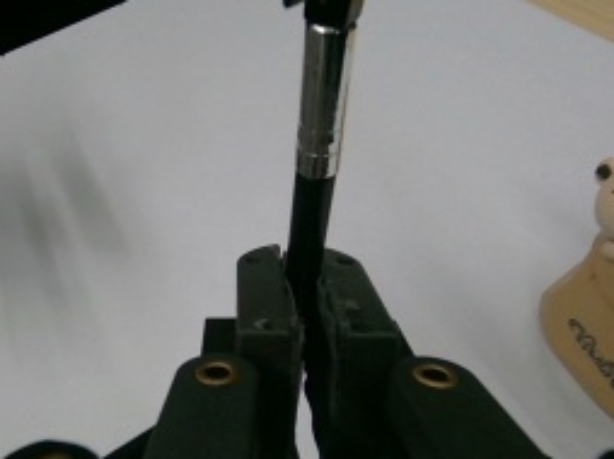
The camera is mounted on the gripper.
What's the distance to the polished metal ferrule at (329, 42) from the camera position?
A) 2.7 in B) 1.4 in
A
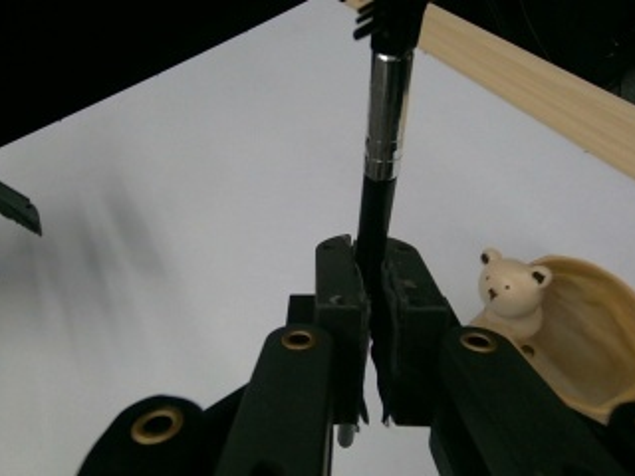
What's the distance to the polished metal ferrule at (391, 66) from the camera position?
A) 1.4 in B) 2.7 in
B
